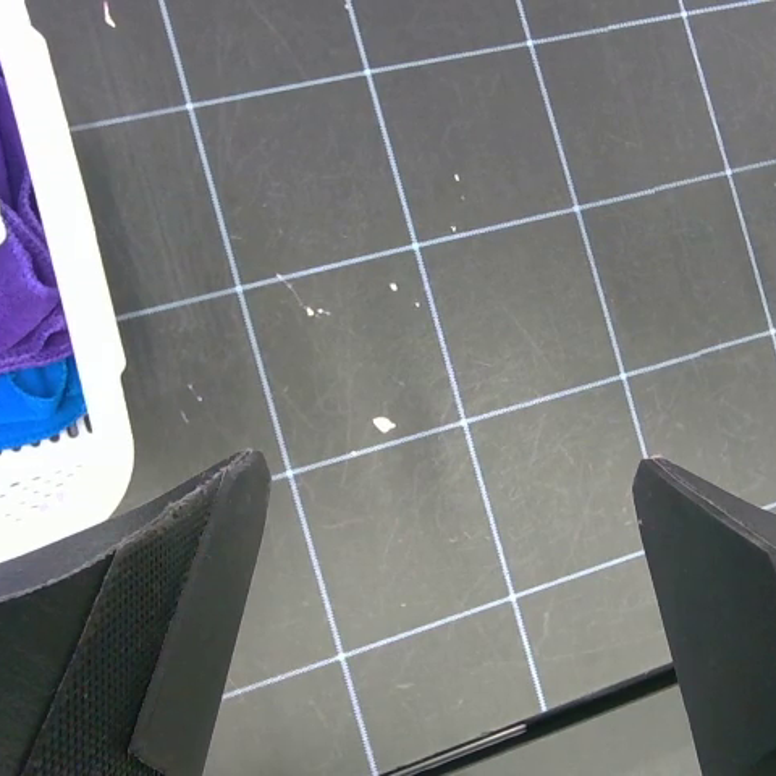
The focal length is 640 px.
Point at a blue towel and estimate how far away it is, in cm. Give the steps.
Location: (20, 408)
Endpoints: (2, 376), (20, 445)
Size in pixels = √((20 - 2)² + (445 - 376)²) = 71 px
Physical size ≈ 3.7 cm
Depth = focal length · physical size / size in pixels = 640 · 3.7 / 71 = 33.4 cm
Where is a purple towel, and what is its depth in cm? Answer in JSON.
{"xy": [5, 322], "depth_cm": 28.5}
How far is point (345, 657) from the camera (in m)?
0.359
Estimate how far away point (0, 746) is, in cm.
6.5
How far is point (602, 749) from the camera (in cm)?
37.9
